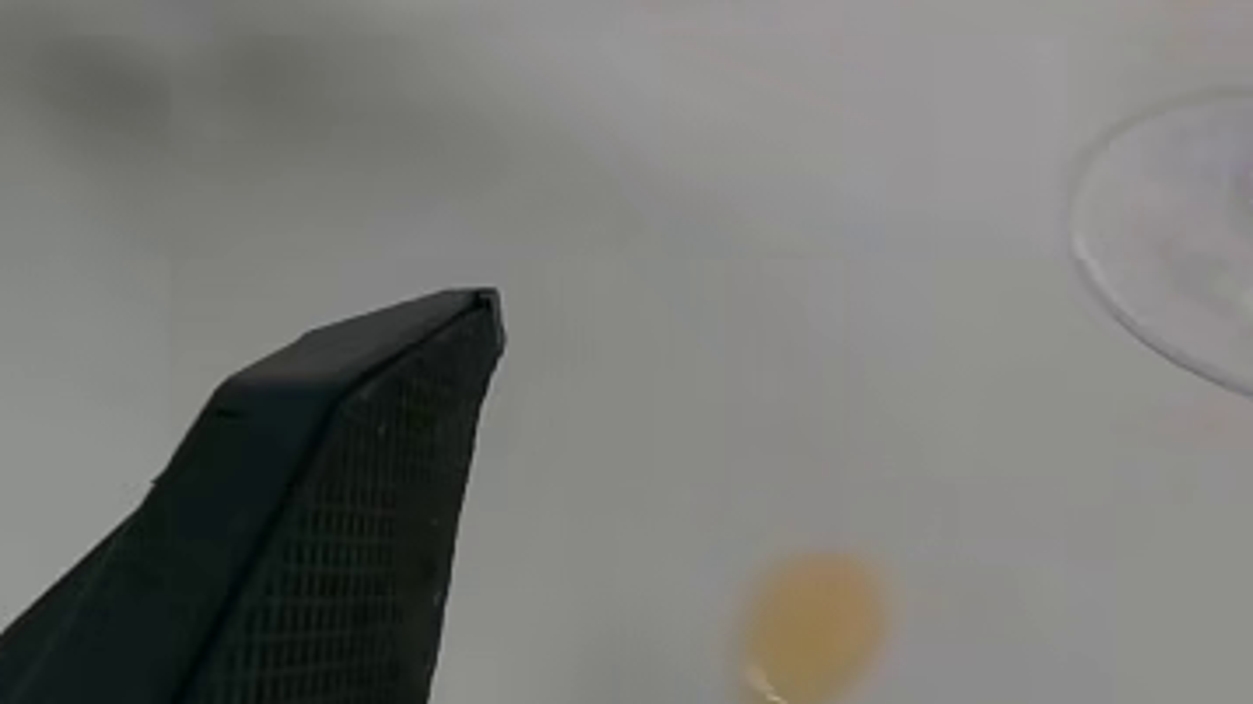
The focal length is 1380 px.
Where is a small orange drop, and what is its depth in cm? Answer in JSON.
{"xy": [813, 632], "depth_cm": 15.9}
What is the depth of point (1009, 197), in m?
0.224
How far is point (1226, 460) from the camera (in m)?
0.182
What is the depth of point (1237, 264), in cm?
20.8
